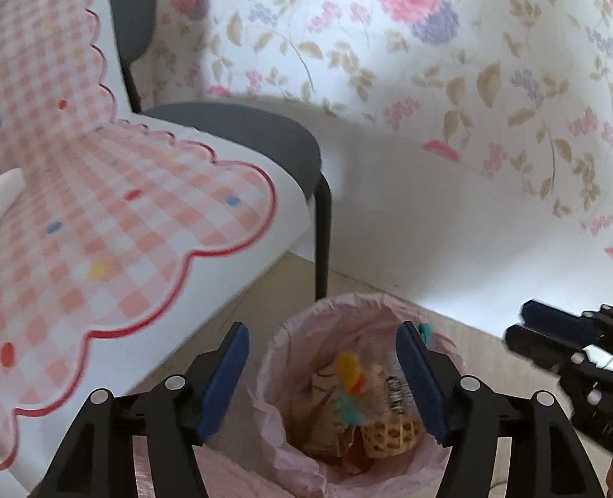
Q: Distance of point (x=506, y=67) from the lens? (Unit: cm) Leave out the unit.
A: 28.9
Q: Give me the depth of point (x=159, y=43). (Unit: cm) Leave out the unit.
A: 50.9
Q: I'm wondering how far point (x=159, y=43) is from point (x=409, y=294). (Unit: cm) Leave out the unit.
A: 96.1
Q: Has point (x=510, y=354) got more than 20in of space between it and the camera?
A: yes
